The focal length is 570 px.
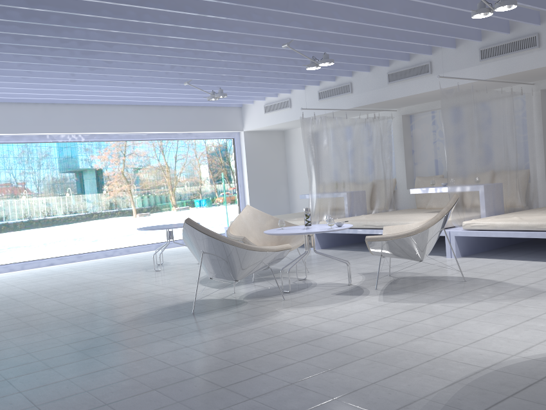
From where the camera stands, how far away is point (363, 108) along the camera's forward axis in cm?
878

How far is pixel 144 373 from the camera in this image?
308cm

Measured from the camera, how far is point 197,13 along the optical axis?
4831 millimetres

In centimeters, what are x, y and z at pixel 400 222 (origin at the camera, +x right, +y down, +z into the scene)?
(151, 21, 681)

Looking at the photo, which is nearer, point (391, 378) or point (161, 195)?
point (391, 378)

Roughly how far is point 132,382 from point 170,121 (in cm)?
731

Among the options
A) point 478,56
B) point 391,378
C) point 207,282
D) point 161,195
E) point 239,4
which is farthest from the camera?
point 161,195

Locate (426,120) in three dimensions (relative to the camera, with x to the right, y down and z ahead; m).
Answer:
(2.39, -1.32, 9.02)

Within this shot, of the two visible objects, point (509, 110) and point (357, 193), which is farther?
point (357, 193)

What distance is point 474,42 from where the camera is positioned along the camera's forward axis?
6968 millimetres

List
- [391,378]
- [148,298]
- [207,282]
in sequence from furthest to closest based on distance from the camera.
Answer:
[207,282] > [148,298] > [391,378]

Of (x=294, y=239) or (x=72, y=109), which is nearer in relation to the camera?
(x=294, y=239)

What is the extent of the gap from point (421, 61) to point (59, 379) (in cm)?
616

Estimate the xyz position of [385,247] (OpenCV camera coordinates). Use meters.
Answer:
(0.94, 0.36, 4.79)

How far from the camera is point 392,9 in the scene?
17.5 ft

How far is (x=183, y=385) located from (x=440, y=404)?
124 centimetres

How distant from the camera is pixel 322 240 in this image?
8.04 meters

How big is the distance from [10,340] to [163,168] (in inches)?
307

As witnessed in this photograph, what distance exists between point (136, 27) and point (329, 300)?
3.01m

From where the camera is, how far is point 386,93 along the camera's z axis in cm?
806

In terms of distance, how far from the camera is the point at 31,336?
4138 millimetres

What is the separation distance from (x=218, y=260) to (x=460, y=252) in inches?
119

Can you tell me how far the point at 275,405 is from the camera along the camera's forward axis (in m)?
2.51
